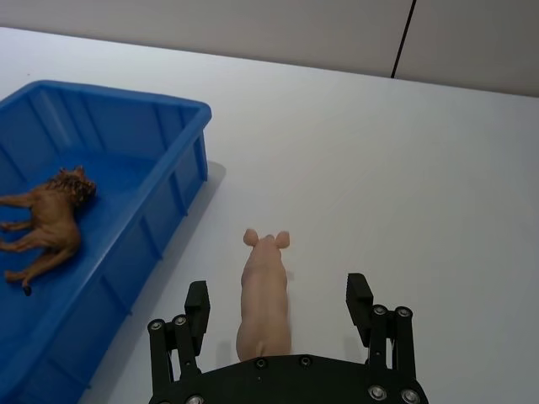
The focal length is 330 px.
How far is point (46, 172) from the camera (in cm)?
32.1
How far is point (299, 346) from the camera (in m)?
0.22
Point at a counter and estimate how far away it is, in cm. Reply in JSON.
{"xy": [421, 168], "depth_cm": 34.5}
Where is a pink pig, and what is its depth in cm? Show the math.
Position in the image: (263, 295)
Opposite edges: (241, 295), (288, 294)
Span in pixels = sqrt((288 - 241)^2 + (295 - 294)^2) = 47 px
Actual span: about 2.7 cm
Distance from the camera = focal length * actual span / span in pixels = 330 * 2.7 / 47 = 19.0 cm
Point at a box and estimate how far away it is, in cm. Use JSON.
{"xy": [127, 94], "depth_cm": 29.4}
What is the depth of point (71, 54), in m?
0.50
